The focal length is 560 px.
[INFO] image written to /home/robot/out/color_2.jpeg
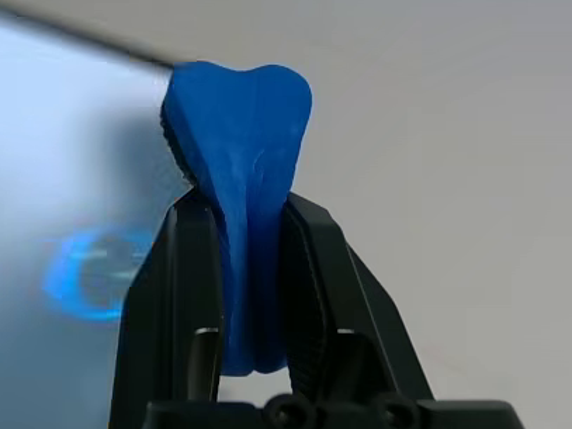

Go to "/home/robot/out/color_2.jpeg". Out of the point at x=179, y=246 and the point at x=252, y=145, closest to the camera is the point at x=179, y=246.
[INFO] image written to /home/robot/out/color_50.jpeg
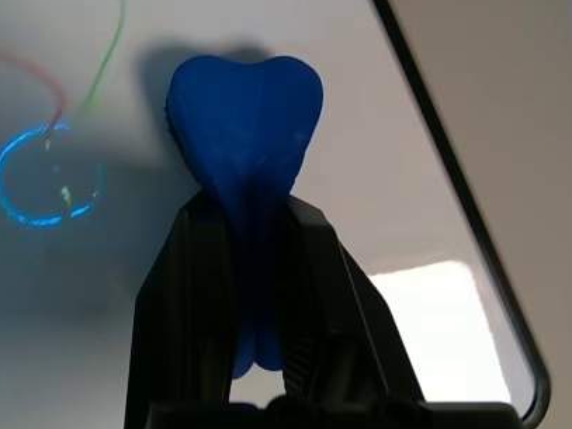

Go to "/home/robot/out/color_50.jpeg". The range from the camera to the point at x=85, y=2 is 5.8 inches.
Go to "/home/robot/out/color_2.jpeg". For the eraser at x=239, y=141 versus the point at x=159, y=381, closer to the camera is the point at x=159, y=381.
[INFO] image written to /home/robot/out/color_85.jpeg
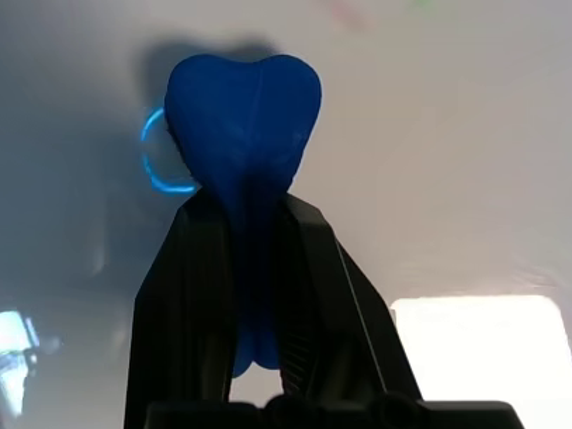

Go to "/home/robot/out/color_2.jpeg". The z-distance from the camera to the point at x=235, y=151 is 5.0 inches.
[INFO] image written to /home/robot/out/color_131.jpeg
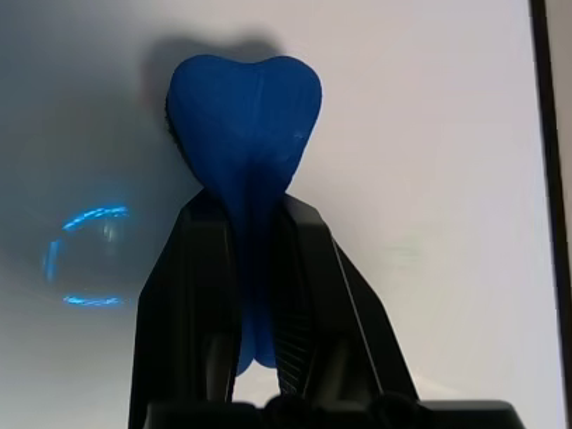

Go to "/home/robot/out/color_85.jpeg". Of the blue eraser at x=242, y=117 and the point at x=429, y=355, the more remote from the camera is the point at x=429, y=355.
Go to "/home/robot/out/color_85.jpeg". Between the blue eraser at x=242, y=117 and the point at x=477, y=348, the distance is 5.0 inches.
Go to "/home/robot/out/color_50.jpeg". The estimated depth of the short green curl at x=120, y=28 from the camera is 5.9 inches.
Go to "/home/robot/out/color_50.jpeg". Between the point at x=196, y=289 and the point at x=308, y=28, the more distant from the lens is the point at x=308, y=28.
